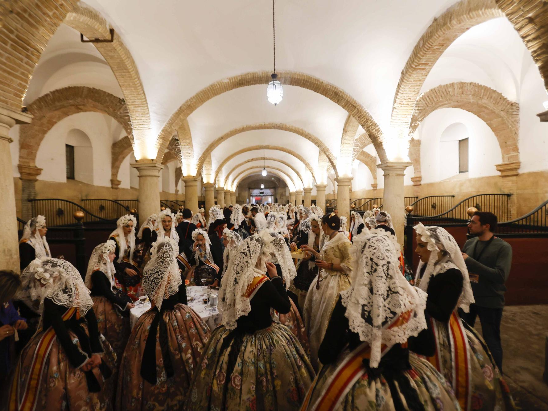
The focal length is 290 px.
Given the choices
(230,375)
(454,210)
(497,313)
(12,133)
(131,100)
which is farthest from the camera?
(454,210)

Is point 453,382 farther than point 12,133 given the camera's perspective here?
No

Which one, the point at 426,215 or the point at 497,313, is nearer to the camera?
the point at 497,313

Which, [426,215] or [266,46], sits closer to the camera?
[266,46]

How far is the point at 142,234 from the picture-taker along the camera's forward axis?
204 inches

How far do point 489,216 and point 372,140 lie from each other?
5.90m

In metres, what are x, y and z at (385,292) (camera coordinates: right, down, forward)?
(0.61, 0.47, 1.61)

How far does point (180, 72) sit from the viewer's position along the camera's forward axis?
26.3 ft

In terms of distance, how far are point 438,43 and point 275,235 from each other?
640 cm

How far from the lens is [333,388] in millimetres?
1644

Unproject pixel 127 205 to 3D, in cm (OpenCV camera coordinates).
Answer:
(-815, -2, 1571)

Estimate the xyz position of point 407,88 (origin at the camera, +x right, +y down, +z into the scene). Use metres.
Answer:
(3.35, -2.93, 7.45)

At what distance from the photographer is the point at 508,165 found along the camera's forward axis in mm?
9852

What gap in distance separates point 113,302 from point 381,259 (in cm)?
276

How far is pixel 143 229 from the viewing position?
5.34 m

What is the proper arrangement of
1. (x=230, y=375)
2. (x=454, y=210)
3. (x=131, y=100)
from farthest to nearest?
(x=454, y=210) → (x=131, y=100) → (x=230, y=375)

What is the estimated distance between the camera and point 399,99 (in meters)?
7.68

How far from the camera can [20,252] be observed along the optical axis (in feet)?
12.6

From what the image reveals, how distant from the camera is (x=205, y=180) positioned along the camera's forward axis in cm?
1724

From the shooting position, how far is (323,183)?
17922mm

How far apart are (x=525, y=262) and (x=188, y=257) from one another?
230 inches

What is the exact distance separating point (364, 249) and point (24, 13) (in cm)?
428

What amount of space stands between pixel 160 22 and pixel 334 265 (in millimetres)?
6652
